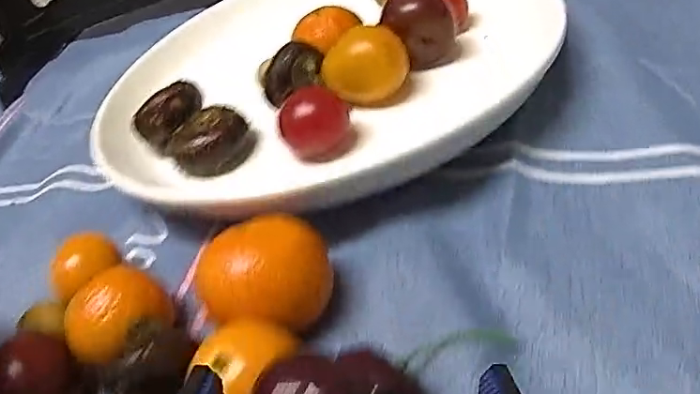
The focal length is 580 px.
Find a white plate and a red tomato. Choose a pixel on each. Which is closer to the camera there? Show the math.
White plate: at (388, 162), depth: about 19.5 cm
Red tomato: at (314, 119), depth: about 24.1 cm
Comparison: 19.5 < 24.1
Closer to the camera: white plate
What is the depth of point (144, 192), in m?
0.224
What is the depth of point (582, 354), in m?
0.160
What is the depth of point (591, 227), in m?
0.192
